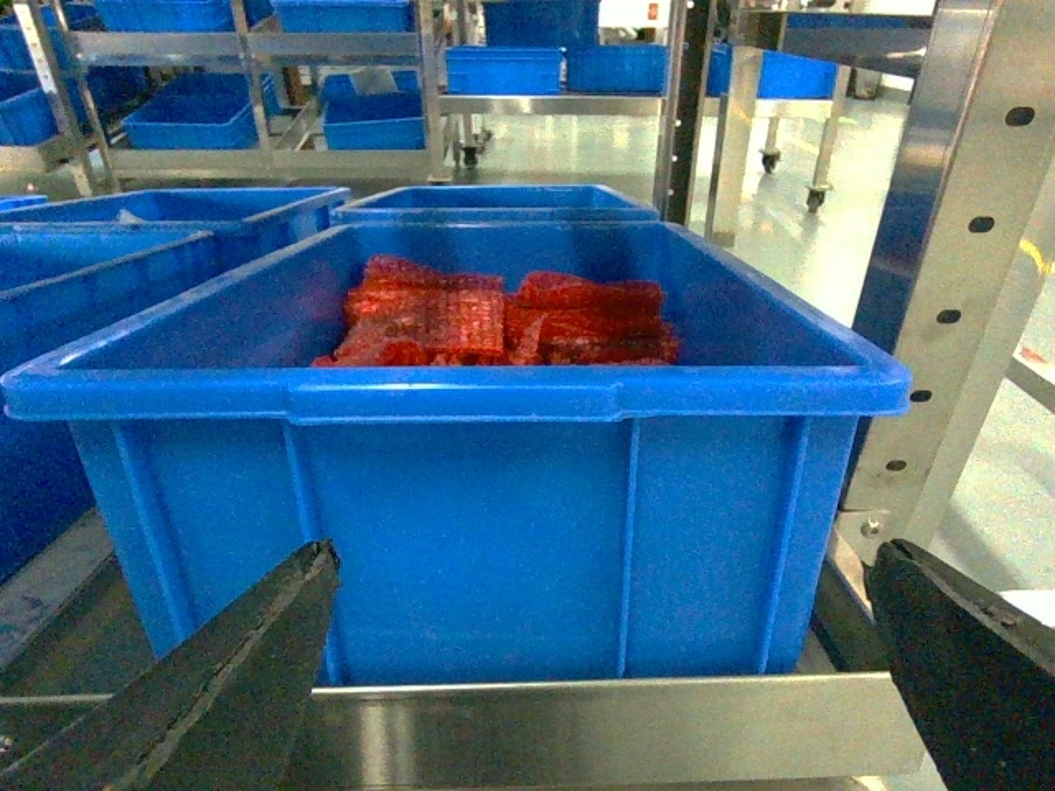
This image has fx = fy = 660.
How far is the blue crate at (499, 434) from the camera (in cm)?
26.2
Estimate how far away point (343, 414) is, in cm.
23.9
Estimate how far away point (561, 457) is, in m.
0.256
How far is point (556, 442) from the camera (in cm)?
25.4
